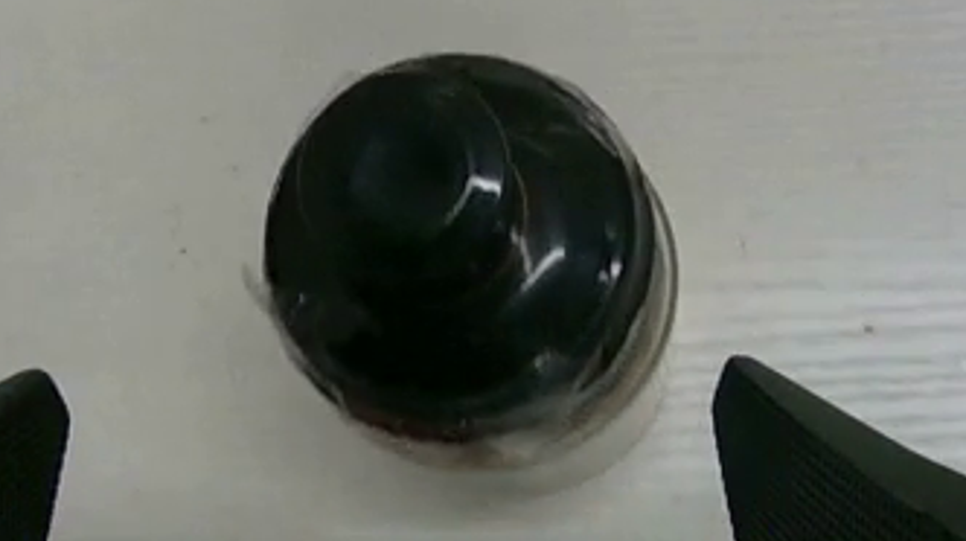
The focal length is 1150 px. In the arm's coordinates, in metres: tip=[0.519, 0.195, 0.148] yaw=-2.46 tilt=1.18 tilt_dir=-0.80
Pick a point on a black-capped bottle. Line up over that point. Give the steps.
Black-capped bottle: pixel (464, 248)
Spot straight below the gripper: (401, 401)
Error right in the picture ≈ 0.014 m
Error up in the picture ≈ 0.013 m
Picture right, in the arm's axes = (cos(yaw), sin(yaw)) = (cos(-2.46), sin(-2.46)) = (-0.777, -0.630)
Picture up, in the arm's axes = (-sin(yaw), cos(yaw)) = (0.630, -0.777)
Move = error right × picture right + error up × picture up = 0.014 × (-0.777, -0.630) + 0.013 × (0.630, -0.777) = (-0.003, -0.019) m
Target = tip + move = (0.519, 0.195) + (-0.003, -0.019) = (0.516, 0.176) m
Distance to move = √((-0.003)² + (-0.019)²) = 0.019 m
Lined up to begin with (within 0.02 m)? 0.019 < 0.02, so yes
